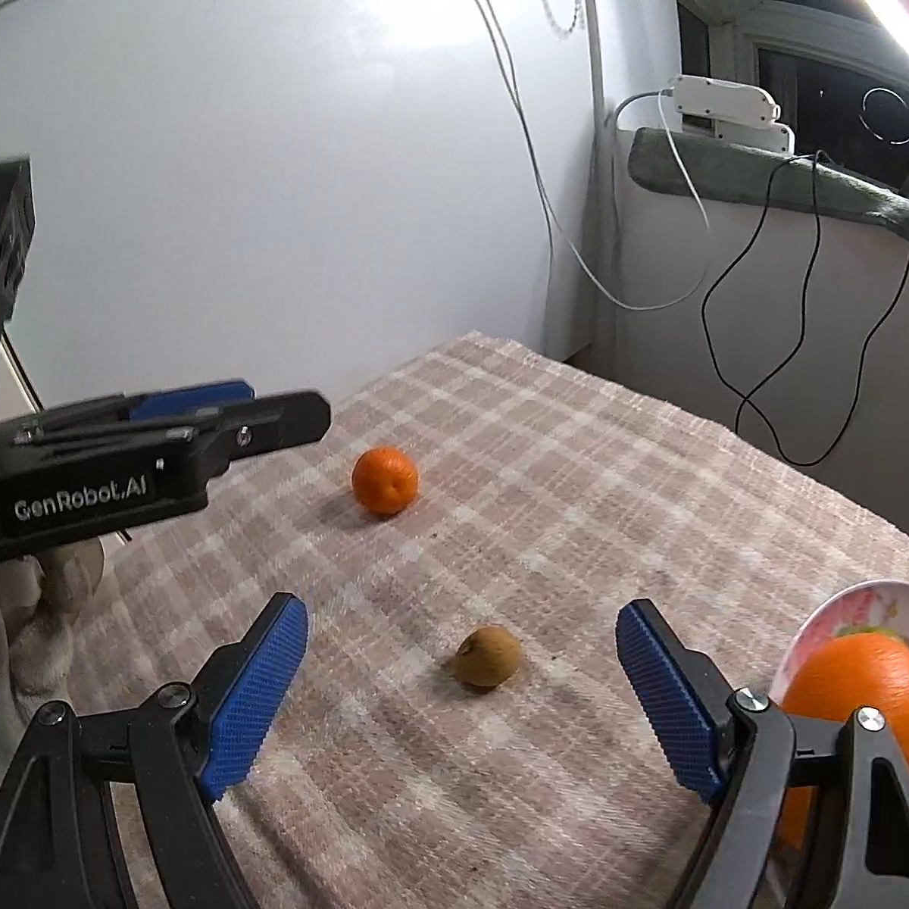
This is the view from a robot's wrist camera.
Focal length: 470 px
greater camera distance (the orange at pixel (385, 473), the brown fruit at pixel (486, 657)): The orange
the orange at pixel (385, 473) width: 3.7 centimeters
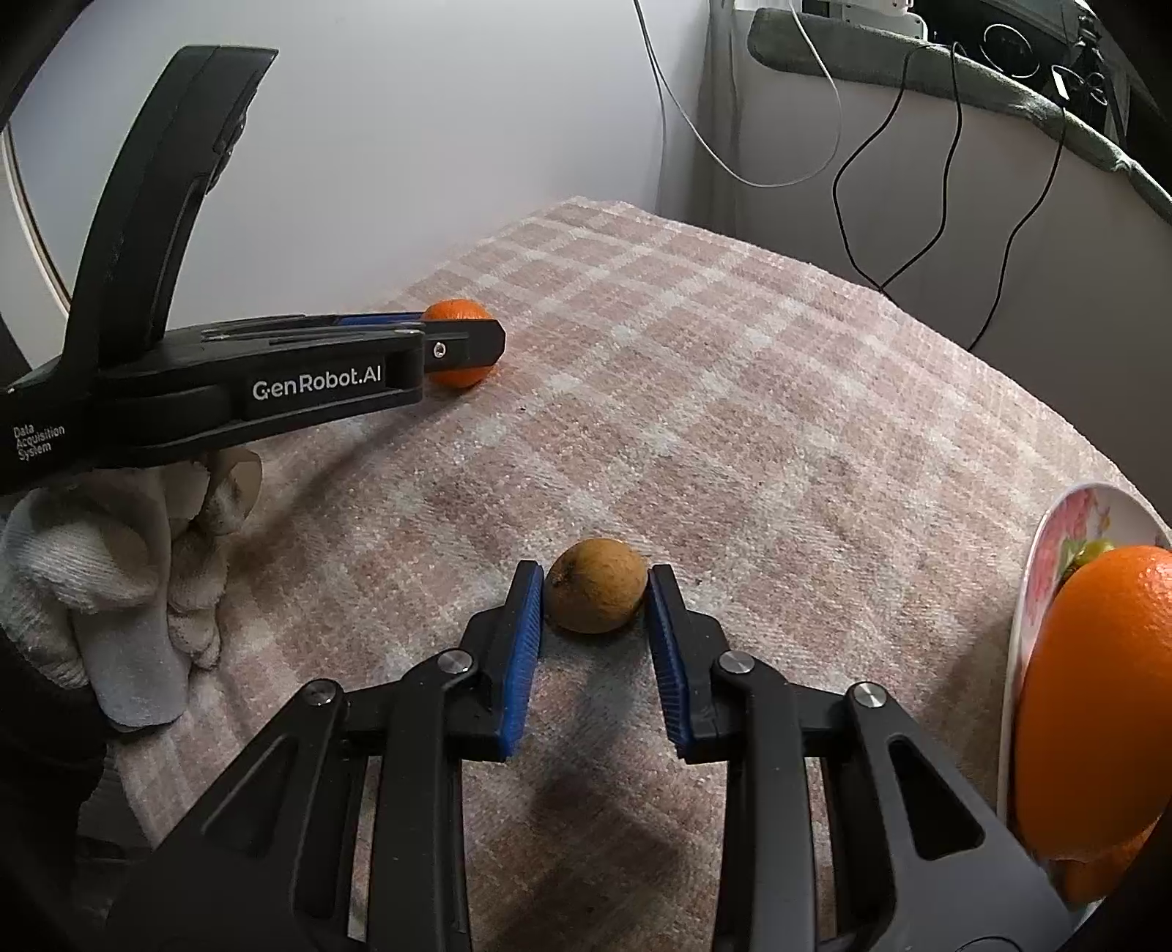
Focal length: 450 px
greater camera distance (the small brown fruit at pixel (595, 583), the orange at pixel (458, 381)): The orange
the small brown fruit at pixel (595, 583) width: 2.5 centimeters
